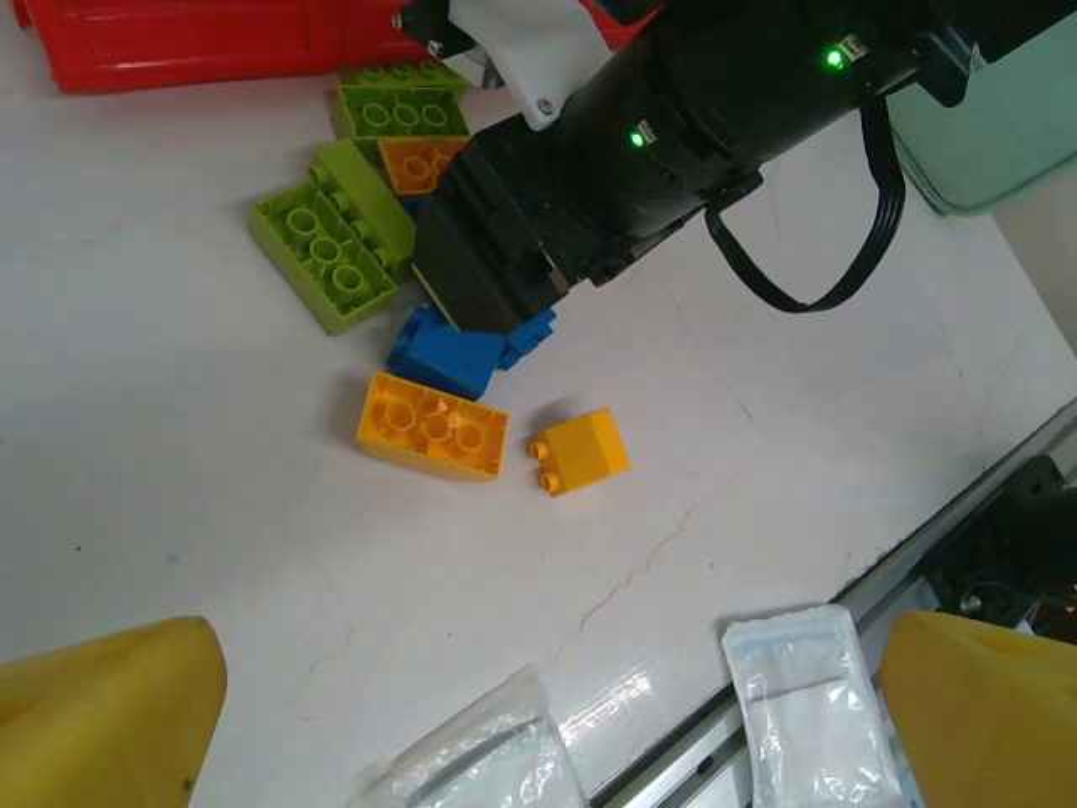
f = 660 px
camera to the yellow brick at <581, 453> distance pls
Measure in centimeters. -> About 31.1 cm.
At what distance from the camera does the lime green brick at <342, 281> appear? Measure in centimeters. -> Its depth is about 29.6 cm.
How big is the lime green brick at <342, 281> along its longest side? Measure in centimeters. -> Around 6.5 cm long.
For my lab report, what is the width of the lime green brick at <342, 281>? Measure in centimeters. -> I'd estimate 3.7 cm.
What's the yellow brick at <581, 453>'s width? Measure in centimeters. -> About 4.1 cm, judging by the image.
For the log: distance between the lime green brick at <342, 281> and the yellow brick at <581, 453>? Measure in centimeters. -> About 13.4 cm apart.
